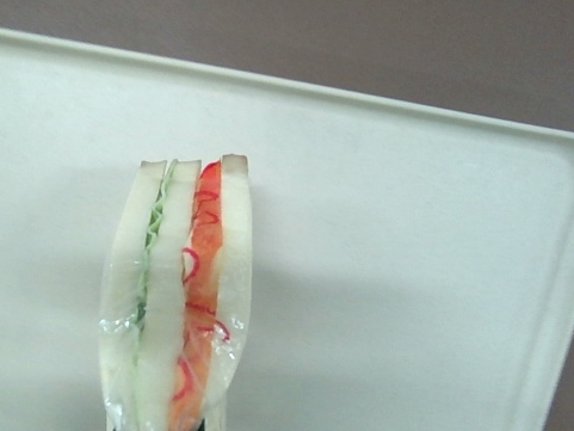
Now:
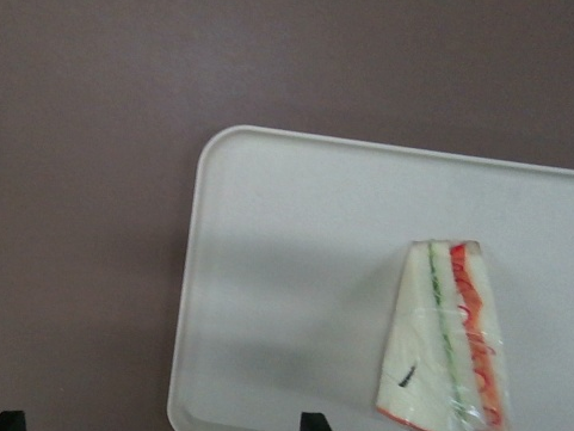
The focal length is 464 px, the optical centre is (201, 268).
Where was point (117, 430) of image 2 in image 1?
out of view
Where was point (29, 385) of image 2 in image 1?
out of view
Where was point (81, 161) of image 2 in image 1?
out of view
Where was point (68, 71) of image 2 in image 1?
out of view
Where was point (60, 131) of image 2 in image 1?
out of view
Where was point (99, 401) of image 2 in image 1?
out of view
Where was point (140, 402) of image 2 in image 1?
out of view
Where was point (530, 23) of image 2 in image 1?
out of view
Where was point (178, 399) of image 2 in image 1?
out of view
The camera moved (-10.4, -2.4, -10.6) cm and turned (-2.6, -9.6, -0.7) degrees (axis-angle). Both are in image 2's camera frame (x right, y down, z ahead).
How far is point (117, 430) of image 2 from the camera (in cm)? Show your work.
Same point in image 1: out of view, so can't triangulate
Depth ~ 41.3 cm
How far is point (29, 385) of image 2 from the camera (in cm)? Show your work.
Same point in image 1: out of view, so can't triangulate
Depth ~ 41.2 cm
